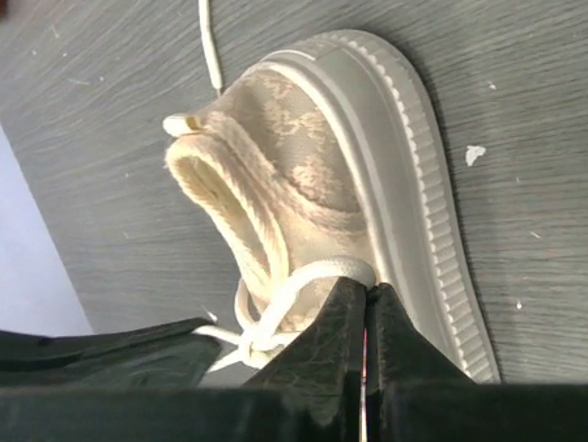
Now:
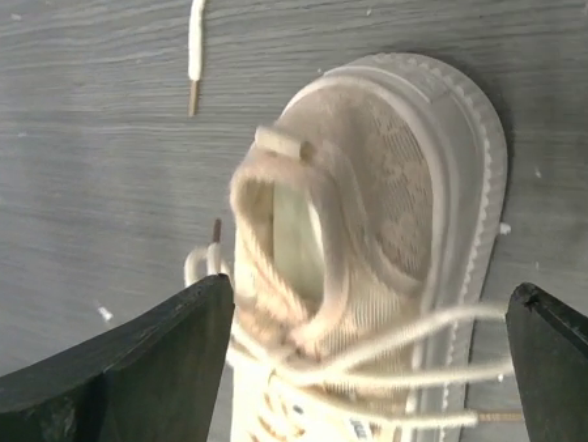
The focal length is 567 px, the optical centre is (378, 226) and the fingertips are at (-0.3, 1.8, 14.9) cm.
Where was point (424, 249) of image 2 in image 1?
[341, 182]
